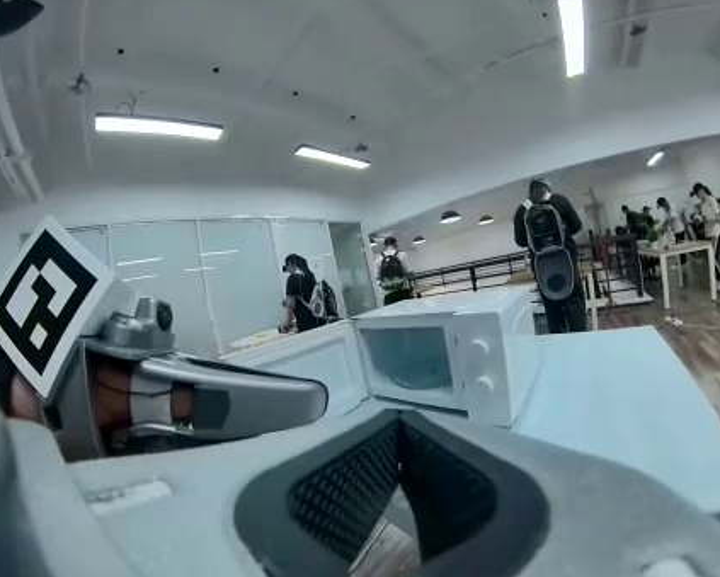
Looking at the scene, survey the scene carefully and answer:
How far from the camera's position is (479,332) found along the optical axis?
0.43 m

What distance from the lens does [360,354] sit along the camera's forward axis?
2.381ft

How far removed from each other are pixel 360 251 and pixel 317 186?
5.227 feet

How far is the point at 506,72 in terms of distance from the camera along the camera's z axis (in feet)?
8.65

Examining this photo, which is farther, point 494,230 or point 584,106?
point 494,230

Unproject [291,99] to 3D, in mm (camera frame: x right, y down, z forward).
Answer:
(-986, -2506, 3004)

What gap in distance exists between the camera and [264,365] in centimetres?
58.0

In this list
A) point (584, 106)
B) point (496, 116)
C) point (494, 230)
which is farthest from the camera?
point (494, 230)

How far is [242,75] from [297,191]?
2.24 metres

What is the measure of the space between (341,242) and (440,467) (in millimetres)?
5299

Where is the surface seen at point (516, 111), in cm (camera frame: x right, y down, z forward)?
(234.2, -279.1, 305.5)

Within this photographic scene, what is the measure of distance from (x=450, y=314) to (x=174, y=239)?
3.77 metres

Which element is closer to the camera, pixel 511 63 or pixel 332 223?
pixel 511 63

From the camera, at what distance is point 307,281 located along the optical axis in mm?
2768

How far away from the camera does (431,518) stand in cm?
7.6

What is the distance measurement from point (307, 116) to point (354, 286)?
3167 mm

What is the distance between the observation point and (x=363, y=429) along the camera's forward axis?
8.6 centimetres

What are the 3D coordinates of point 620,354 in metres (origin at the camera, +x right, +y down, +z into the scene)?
(0.725, 0.197, 0.497)

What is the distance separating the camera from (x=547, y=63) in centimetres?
229.8

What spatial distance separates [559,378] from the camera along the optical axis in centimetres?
52.9

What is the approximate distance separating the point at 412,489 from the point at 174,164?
4505mm

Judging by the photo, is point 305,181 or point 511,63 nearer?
point 511,63

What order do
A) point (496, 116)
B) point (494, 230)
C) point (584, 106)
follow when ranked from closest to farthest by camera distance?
point (584, 106) < point (496, 116) < point (494, 230)
